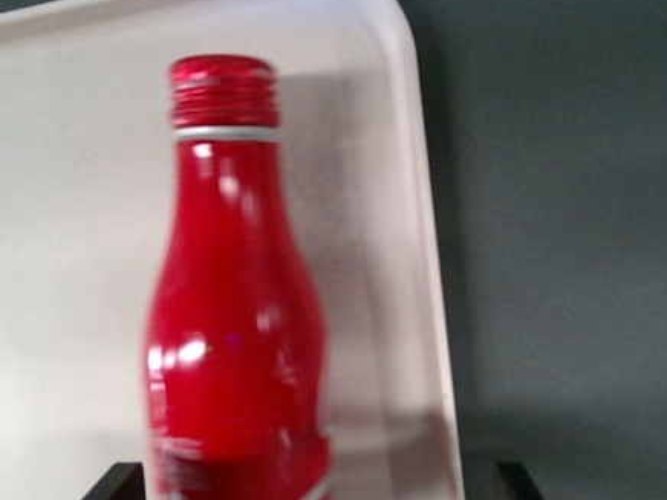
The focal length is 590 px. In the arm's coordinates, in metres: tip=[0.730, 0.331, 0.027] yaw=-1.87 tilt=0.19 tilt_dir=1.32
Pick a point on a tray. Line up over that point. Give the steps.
Tray: at (6, 210)
Spot straight below the gripper: (325, 450)
Error right in the picture ≈ -0.126 m
Error up in the picture ≈ 0.070 m
Picture right, in the arm's axes = (cos(yaw), sin(yaw)) = (cos(-1.87), sin(-1.87)) = (-0.295, -0.956)
Picture up, in the arm's axes = (-sin(yaw), cos(yaw)) = (0.956, -0.295)
Move = error right · picture right + error up · picture up = -0.126 · (-0.295, -0.956) + 0.070 · (0.956, -0.295) = (0.104, 0.100) m
Target = tip + move = (0.730, 0.331) + (0.104, 0.100) = (0.834, 0.431) m
Length of the move = √(0.104² + 0.100²) = 0.144 m
Lined up already (within 0.02 m)? 0.144 ≥ 0.02, so no
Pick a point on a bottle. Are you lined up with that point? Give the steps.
Bottle: at (234, 361)
Spot straight below the gripper: (325, 450)
Error right in the picture ≈ -0.020 m
Error up in the picture ≈ 0.030 m
Picture right, in the arm's axes = (cos(yaw), sin(yaw)) = (cos(-1.87), sin(-1.87)) = (-0.295, -0.956)
Picture up, in the arm's axes = (-sin(yaw), cos(yaw)) = (0.956, -0.295)
Move = error right · picture right + error up · picture up = -0.020 · (-0.295, -0.956) + 0.030 · (0.956, -0.295) = (0.035, 0.010) m
Target = tip + move = (0.730, 0.331) + (0.035, 0.010) = (0.765, 0.341) m
Length of the move = √(0.035² + 0.010²) = 0.036 m
Lined up (within 0.02 m)? 0.036 ≥ 0.02, so no
